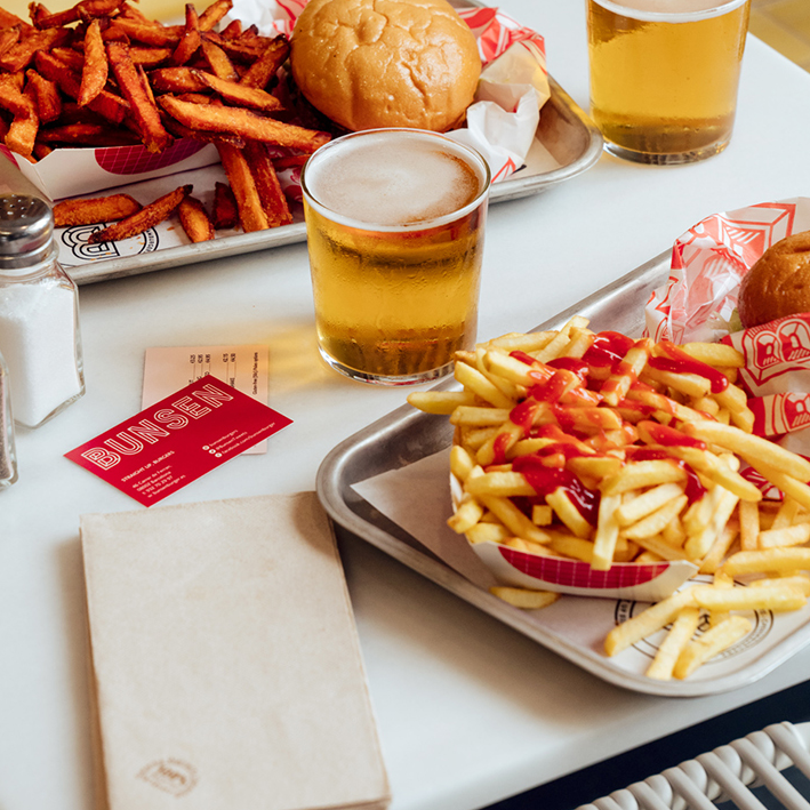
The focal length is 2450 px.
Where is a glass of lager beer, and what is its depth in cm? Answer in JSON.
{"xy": [393, 250], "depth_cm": 112.4}
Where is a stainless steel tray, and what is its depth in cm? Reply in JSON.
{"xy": [171, 243], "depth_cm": 125.6}
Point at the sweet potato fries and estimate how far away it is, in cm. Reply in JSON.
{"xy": [141, 98], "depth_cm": 124.2}
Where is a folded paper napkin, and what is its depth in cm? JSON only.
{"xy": [225, 674], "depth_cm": 101.1}
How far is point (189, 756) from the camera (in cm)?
97.6
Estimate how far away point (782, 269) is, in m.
1.12
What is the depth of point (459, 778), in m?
0.98
